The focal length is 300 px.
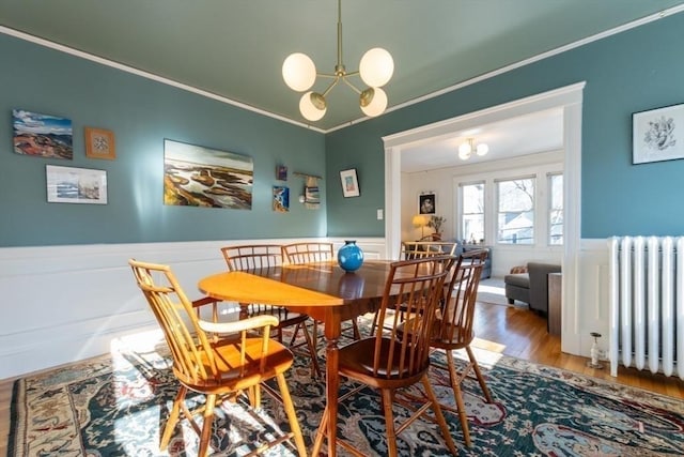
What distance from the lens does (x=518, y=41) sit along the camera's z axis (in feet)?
7.73

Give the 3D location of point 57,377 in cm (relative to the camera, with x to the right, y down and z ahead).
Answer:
(-198, 103, 211)

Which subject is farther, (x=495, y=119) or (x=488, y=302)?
(x=488, y=302)

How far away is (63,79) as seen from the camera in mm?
2396

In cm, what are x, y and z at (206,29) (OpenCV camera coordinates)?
(-98, -144, 220)

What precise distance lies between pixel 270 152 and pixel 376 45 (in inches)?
74.9

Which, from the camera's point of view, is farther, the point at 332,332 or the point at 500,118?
the point at 500,118

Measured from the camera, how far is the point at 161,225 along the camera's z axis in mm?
2912

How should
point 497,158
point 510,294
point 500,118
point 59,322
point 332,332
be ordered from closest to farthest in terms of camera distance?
point 332,332, point 59,322, point 500,118, point 510,294, point 497,158

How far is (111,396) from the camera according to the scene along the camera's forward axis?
1.84m

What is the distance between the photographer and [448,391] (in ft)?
6.24

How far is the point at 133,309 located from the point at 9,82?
1927 mm

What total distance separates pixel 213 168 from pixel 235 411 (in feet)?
7.90

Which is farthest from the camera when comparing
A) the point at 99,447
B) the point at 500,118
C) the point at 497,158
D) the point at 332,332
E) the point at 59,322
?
the point at 497,158

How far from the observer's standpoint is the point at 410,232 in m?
7.68

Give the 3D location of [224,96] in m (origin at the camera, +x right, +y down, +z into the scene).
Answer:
(-1.29, -1.45, 3.34)

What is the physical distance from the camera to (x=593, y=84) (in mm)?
2334

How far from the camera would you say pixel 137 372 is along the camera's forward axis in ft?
7.02

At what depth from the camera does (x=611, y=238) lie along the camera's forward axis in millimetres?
2094

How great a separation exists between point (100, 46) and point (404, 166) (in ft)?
18.2

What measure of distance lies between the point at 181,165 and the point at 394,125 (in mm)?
2412

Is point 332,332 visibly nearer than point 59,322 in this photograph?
Yes

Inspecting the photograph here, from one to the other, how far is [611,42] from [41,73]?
431 centimetres
